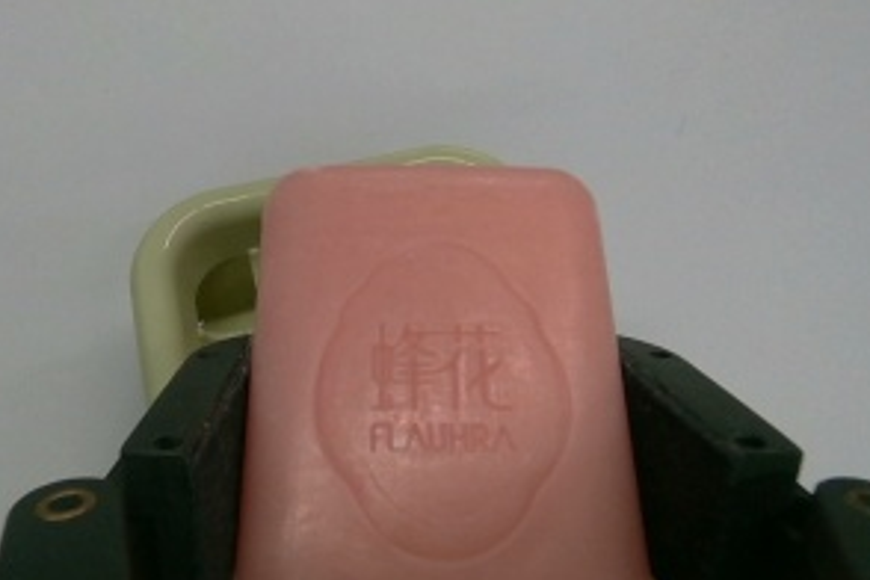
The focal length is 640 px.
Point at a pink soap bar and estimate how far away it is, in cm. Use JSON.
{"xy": [442, 575], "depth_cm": 6.7}
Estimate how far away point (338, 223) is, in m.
0.08
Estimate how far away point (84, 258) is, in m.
0.16
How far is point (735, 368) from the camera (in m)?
0.15
